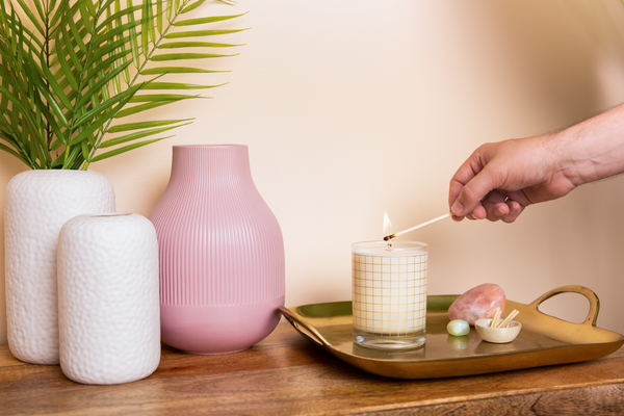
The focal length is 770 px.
Query: Estimate the camera's range to the rose quartz crystal. No need to be exact.
Result: The depth of the rose quartz crystal is 85 cm.
Query: How far away from the viewer does the pink ribbed vase at (x=216, y=253) sit? No need to be exact.
Result: The camera is separated from the pink ribbed vase at (x=216, y=253) by 75 cm.
Query: How far back from the spot at pixel (x=48, y=311) is the spot at pixel (x=297, y=294) along the optical axis? No need to be exact.
Result: In this image, the spot at pixel (x=297, y=294) is behind the spot at pixel (x=48, y=311) by roughly 22 cm.
Query: Checking: how far is the candle in glass jar from my camera right now? No need to be exact.
Result: Looking through the camera, the candle in glass jar is about 75 cm away.
Query: how far away is the pink ribbed vase at (x=216, y=253) from the candle in glass jar at (x=389, y=289)
No need to be exact.
Result: The vector from the candle in glass jar at (x=389, y=289) to the pink ribbed vase at (x=216, y=253) has a length of 17 cm.
Query: I'd like to know the distance between the small wooden bowl at (x=497, y=331) and the rose quartz crystal at (x=477, y=304). No need to be exact.
Result: The vector from the small wooden bowl at (x=497, y=331) to the rose quartz crystal at (x=477, y=304) has a length of 7 cm.
Query: Work out how far the small wooden bowl is from the camera's viewpoint. No need to be exact.
Result: In camera coordinates, the small wooden bowl has a depth of 79 cm.
Query: Along the viewing direction, how far away is the spot at pixel (x=250, y=258)? No need to be exact.
Result: The distance between the camera and the spot at pixel (x=250, y=258) comes out to 76 cm.
